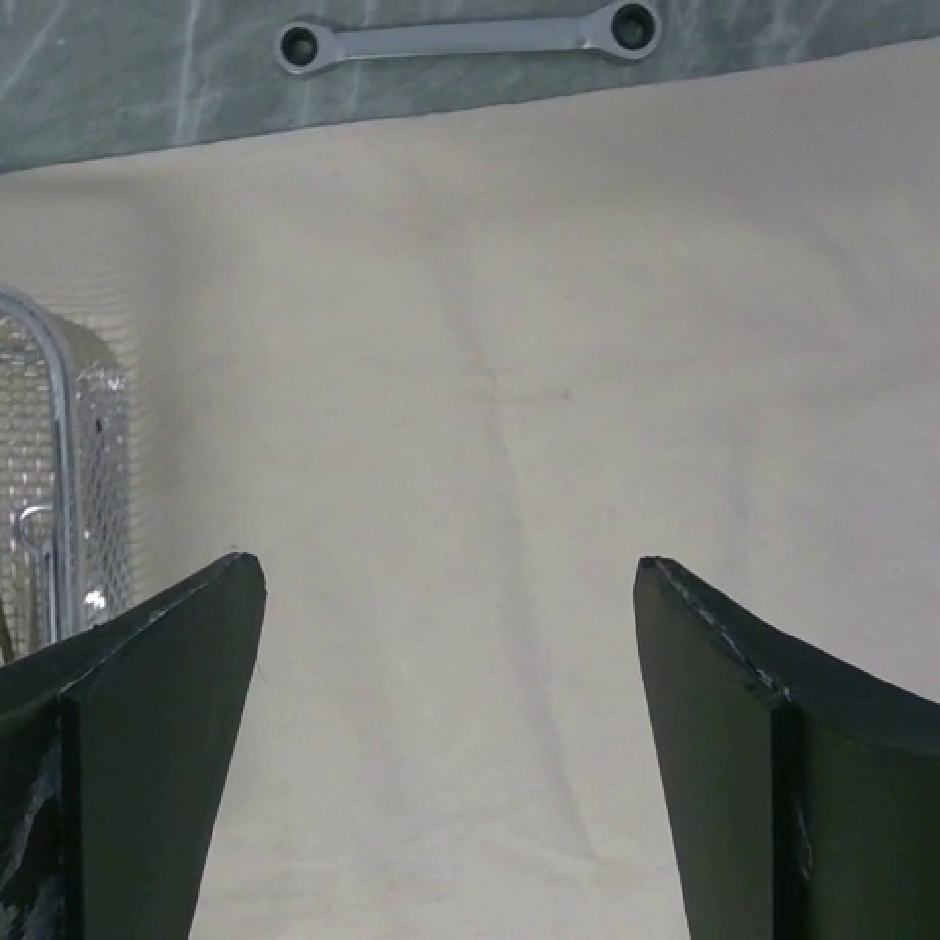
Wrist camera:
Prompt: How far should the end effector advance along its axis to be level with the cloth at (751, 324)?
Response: 0.171 metres

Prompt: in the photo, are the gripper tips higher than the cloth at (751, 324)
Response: no

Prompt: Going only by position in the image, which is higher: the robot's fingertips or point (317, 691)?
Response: the robot's fingertips

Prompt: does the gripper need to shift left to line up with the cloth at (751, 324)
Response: no

